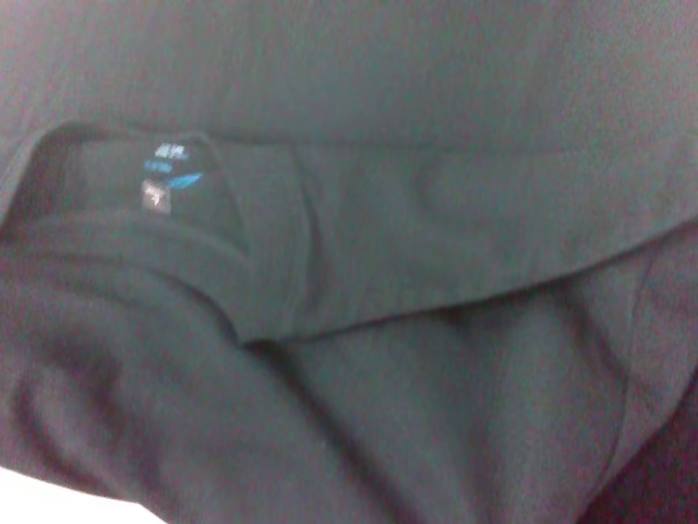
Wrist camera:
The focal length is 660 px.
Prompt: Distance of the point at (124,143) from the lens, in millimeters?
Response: 373

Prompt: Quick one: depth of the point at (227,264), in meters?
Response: 0.325

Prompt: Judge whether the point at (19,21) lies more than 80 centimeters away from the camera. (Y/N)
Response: N

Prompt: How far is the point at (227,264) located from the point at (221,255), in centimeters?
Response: 0.6

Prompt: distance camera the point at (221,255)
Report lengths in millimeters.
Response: 328

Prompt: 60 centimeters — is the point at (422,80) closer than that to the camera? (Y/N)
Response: Y

